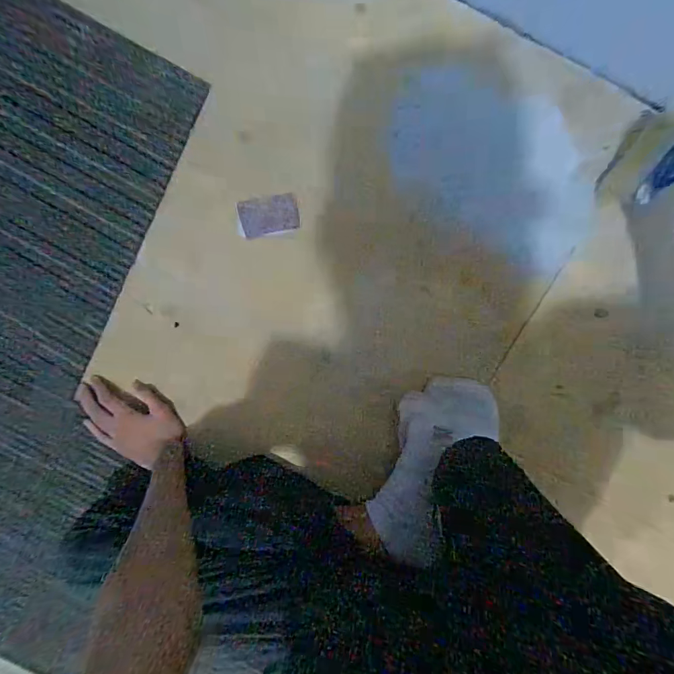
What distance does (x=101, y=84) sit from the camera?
414 millimetres

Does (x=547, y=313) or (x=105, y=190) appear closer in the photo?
(x=105, y=190)

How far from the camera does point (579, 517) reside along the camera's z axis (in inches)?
21.27

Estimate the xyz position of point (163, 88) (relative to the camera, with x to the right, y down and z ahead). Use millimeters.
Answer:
(-216, -309, 482)

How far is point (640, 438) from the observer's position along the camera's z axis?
1.780ft

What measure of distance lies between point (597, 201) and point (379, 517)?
48.7 cm

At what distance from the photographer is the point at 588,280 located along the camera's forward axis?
1.658ft

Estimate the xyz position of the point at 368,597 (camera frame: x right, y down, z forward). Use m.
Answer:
(0.037, 0.304, 0.454)

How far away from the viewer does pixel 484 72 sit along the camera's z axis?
0.474m

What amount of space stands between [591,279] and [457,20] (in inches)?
14.09

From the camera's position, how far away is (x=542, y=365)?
1.758 ft

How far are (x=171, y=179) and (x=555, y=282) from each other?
20.71 inches

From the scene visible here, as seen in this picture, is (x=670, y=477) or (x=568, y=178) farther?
(x=670, y=477)

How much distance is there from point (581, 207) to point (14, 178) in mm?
606

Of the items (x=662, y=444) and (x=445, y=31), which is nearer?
(x=445, y=31)

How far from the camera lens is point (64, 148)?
388 mm

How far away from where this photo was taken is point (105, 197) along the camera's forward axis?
18.58 inches

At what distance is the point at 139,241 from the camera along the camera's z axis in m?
0.549

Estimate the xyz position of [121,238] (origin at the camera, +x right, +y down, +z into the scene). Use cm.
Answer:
(-29.1, -13.3, 52.4)

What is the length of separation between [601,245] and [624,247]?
29 mm

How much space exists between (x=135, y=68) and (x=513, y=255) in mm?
520
